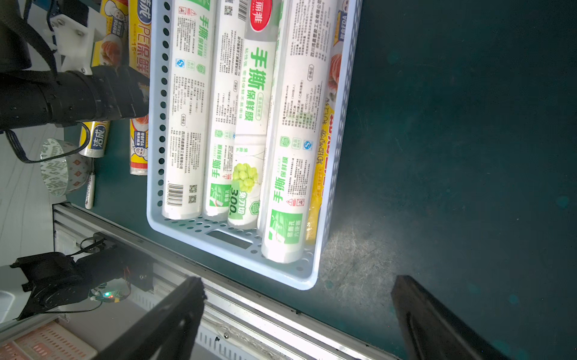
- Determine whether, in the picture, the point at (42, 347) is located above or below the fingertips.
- In the picture, the point at (42, 347) is below the fingertips.
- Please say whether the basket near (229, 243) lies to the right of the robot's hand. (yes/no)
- no
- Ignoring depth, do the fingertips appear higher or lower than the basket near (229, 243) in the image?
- The fingertips are lower in the image.
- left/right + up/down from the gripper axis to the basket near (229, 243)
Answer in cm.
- It's 8.0cm to the left and 9.4cm down in the gripper's frame.
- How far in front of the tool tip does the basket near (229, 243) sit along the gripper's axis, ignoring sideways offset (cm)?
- That'd be 12.8cm.
